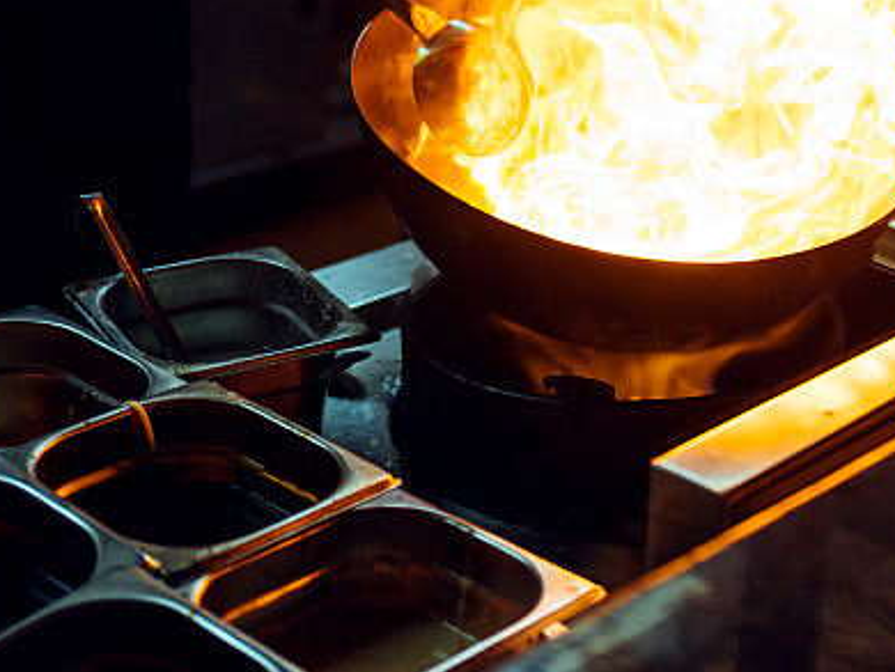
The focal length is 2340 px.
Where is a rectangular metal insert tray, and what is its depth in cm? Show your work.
Position in the image: (200, 478)
Edge pixels: (26, 469), (393, 482)
Size in pixels = sqrt((393 - 26)**2 + (482 - 469)**2) = 367 px
Physical size ~ 18.7 cm
Distance = focal length * physical size / size in pixels = 2340 * 18.7 / 367 = 119.2 cm
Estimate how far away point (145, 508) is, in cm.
118.9
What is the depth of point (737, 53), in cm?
147.1
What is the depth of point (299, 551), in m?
1.131
